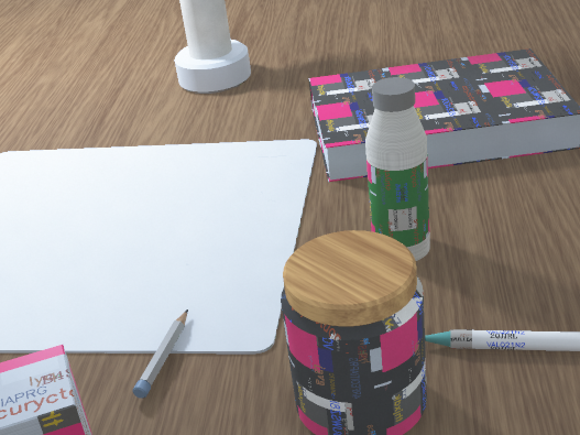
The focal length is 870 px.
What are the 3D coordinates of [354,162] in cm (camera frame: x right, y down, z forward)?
(5.8, -4.9, 77.8)

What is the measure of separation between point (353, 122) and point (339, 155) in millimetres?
45

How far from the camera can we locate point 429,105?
2.672ft

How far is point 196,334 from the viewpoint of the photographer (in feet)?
2.028

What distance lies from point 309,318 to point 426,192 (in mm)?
210

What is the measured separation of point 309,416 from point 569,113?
404mm

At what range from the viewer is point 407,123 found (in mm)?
613

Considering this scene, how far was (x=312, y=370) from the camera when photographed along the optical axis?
1.604 ft

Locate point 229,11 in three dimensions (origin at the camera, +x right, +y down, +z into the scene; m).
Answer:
(-0.085, -0.289, 1.219)

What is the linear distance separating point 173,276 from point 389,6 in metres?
0.625

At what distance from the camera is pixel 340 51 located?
104.7 centimetres

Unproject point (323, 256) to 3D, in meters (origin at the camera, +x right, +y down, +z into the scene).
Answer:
(0.019, 0.022, 0.499)

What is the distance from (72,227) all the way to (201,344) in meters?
0.218

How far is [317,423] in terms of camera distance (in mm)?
512

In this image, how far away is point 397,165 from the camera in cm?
62.2

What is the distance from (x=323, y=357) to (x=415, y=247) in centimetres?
20.7

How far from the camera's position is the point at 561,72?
92.7 cm

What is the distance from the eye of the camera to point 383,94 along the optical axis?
603 millimetres
